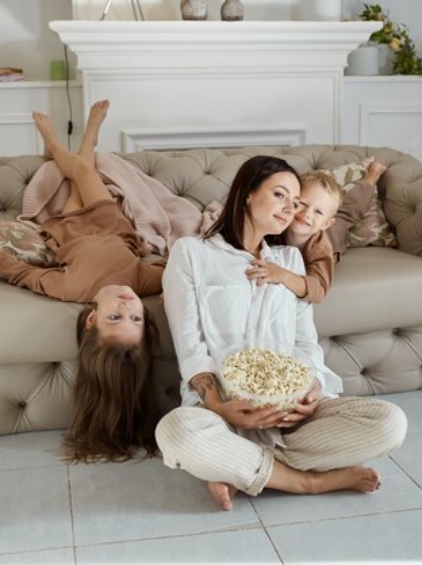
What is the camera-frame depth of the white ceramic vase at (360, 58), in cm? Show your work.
Edges: (347, 60), (380, 60)
Actual size parallel to the image plane ≈ 16.4 cm
Size in pixels = 380 − 347 = 33 px
Focal length ≈ 800 px
Distance from the camera = focal length × actual size ÷ size in pixels = 800 × 16.4 ÷ 33 = 397.6 cm
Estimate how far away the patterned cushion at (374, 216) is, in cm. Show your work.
Edges: (344, 164), (365, 247)
Actual size parallel to the image plane ≈ 29.4 cm
Size in pixels = √((365 − 344)² + (247 − 164)²) = 86 px
Distance from the camera = focal length × actual size ÷ size in pixels = 800 × 29.4 ÷ 86 = 273.5 cm
